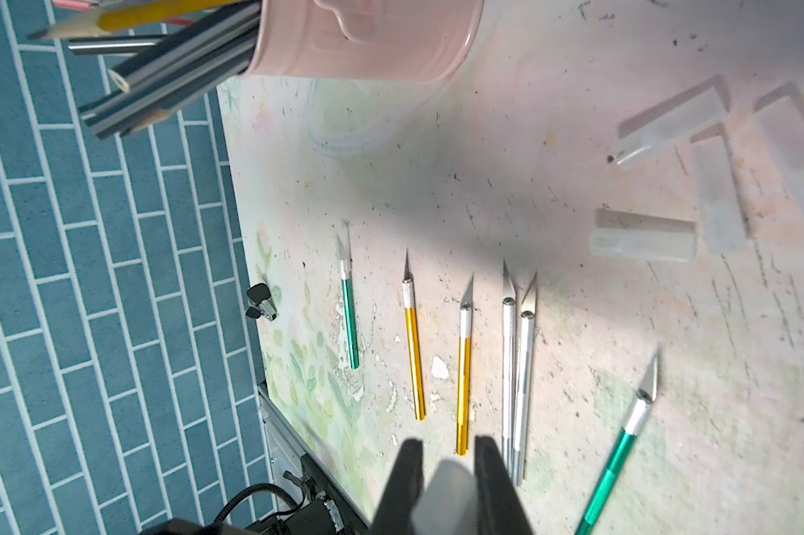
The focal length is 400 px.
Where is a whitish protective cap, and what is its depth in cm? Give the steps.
Pixel: (444, 509)
Endpoints: (411, 515), (477, 513)
Apparent span = √((477 − 411)² + (515 − 513)²) = 66 px
Actual span ≈ 1.2 cm
Depth = focal length × actual span ÷ apparent span = 400 × 1.2 ÷ 66 = 7.3 cm
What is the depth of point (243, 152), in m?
0.563
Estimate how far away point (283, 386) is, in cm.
63.8
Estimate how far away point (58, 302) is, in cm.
54.3
